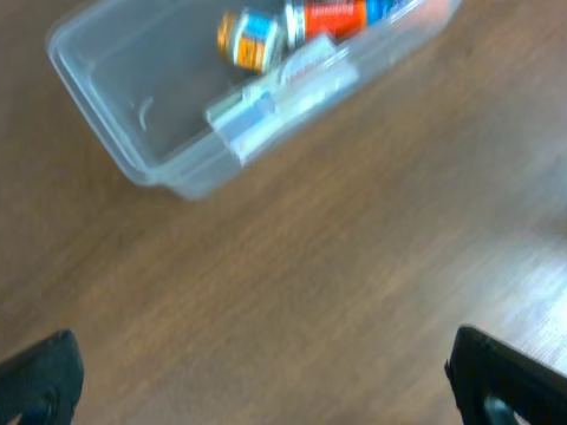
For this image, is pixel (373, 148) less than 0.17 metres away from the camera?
Nope
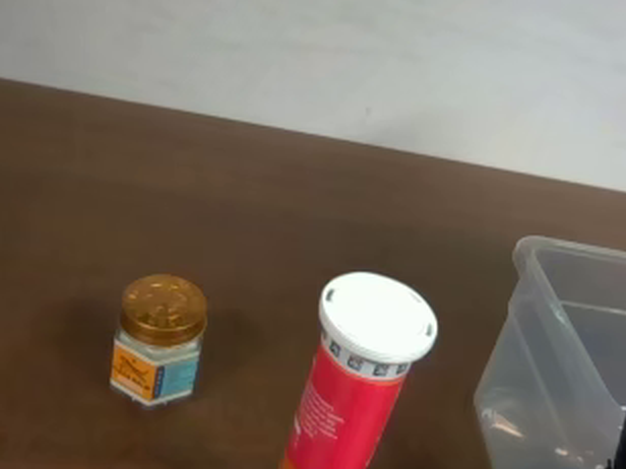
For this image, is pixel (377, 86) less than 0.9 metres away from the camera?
Yep
